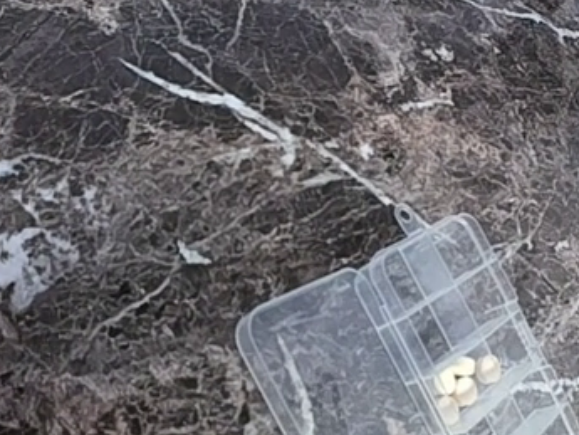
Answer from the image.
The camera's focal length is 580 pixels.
Let me know the depth of the point at column 326, row 180. Report lengths in centimeters. Answer in a sentence. The camera sees the point at column 326, row 180 at a depth of 24.3 cm.
Kindly provide the distance between the point at column 2, row 167 and the point at column 138, row 44. Report lengths in centimeters. Answer in a sentence. The vector from the point at column 2, row 167 to the point at column 138, row 44 has a length of 8.0 cm.
Identify whichever of the point at column 568, row 153 and the point at column 2, row 167 lies farther from the camera. Answer in a sentence. Depth comparison of the point at column 568, row 153 and the point at column 2, row 167: the farther is the point at column 568, row 153.
Give me the depth of the point at column 130, row 388. Report lengths in centimeters. Answer in a sentence. Measured from the camera, the point at column 130, row 388 is 17.3 cm away.
How far off is the point at column 138, row 44 from whoever took this picture? Report lengths in centimeters. Answer in a sentence. The camera's distance to the point at column 138, row 44 comes out to 22.7 cm.
The point at column 133, row 205 and the point at column 224, row 71: which is further from the camera? Answer in a sentence. Comparing the point at column 224, row 71 and the point at column 133, row 205, the more distant object is the point at column 224, row 71.
How far does the point at column 326, row 180 sit from the point at column 568, row 153? Report lengths in centimeters. Answer in a sentence. From the point at column 568, row 153 to the point at column 326, row 180 it is 20.0 cm.
Estimate how far the point at column 130, row 388 lies from the point at column 224, row 71 in the physical scene. Report lengths in centimeters. Reply in plain English. Straight-line distance, the point at column 224, row 71 to the point at column 130, row 388: 13.8 cm.
